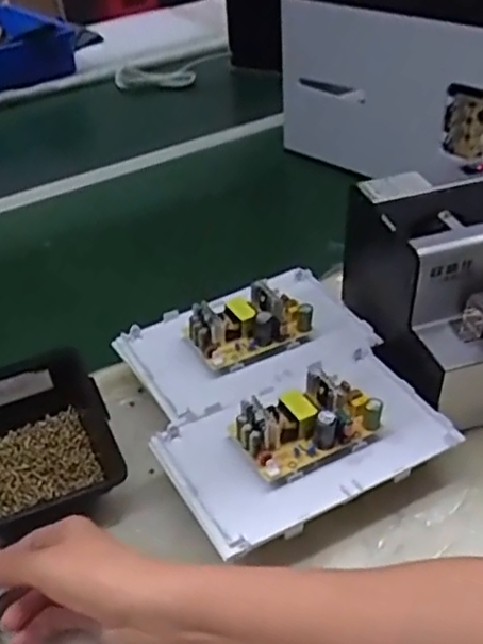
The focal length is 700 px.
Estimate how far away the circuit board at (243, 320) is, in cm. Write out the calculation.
Endpoints: (193, 346), (309, 304)
Real size ~ 10.6 cm
Size in the image = sqrt((309 - 193)**2 + (346 - 304)**2) = 123 px
Depth = focal length * real size / size in the image = 700 * 10.6 / 123 = 60.3 cm
